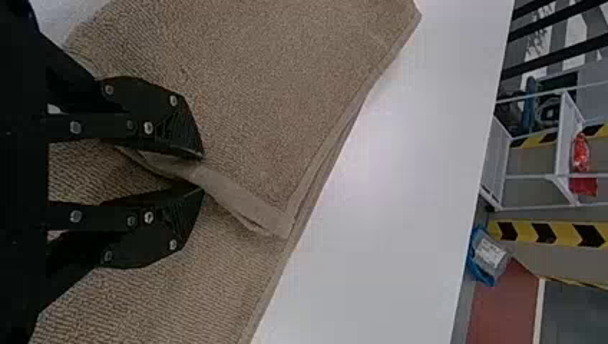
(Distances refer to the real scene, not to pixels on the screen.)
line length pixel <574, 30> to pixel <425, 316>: 175 inches
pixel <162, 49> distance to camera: 8 inches
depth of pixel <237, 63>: 9 inches
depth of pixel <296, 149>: 9 inches
